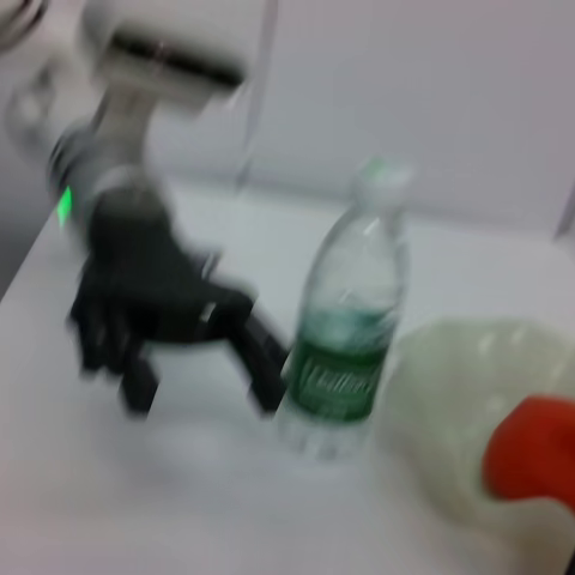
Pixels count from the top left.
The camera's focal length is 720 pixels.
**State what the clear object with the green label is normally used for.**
It is normally used for holding a drink such as water.

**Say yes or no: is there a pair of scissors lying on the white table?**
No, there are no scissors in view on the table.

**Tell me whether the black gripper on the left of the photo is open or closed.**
It is open.

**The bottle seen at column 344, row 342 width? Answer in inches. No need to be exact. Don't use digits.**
Two inches

